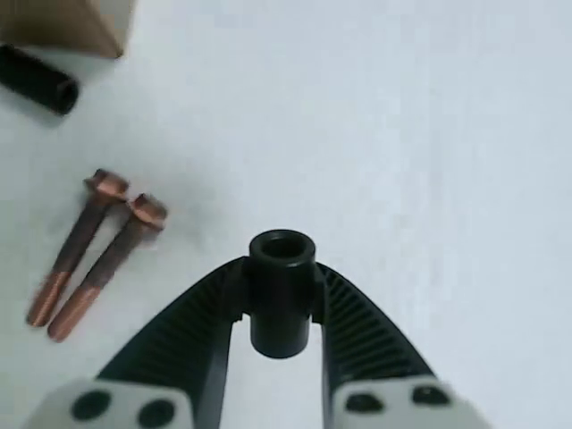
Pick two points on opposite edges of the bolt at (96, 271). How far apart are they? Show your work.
Physical span ≈ 7.5 cm
Edges: (48, 327), (159, 202)
Apparent span = √((159 − 48)² + (327 − 202)²) = 167 px
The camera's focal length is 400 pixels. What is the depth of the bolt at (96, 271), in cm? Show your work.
Depth = focal length × physical span ÷ apparent span = 400 × 7.5 ÷ 167 = 18.0 cm
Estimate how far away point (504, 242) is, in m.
0.20
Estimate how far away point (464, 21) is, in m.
0.20
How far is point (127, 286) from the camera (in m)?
0.19
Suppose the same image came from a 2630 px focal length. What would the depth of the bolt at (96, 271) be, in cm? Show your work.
Depth = focal length × physical span ÷ apparent span = 2630 × 7.5 ÷ 167 = 118.1 cm
